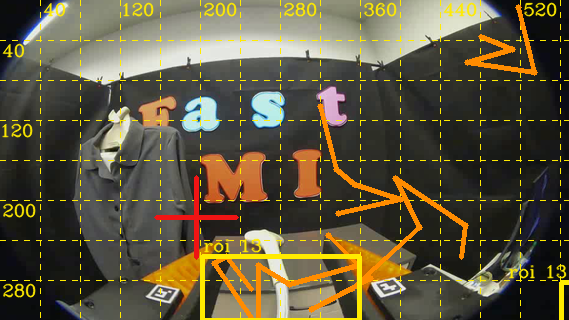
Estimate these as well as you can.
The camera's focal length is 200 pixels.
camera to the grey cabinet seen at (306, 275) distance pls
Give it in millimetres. 395 millimeters.
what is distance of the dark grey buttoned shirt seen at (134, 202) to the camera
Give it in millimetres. 430 millimeters.
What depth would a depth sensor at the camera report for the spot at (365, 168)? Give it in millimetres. 1248 millimeters.
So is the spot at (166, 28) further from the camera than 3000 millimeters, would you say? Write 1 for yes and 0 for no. 0
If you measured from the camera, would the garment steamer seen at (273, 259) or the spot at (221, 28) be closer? The garment steamer seen at (273, 259).
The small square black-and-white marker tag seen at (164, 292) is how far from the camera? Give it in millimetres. 56 millimeters.
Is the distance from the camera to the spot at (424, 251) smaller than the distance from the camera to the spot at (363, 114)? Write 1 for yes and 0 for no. 1
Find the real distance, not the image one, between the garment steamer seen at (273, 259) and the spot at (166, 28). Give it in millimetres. 2292 millimeters.
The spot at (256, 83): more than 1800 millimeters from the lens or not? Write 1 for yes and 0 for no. 0
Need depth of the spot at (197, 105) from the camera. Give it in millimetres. 1124 millimeters.
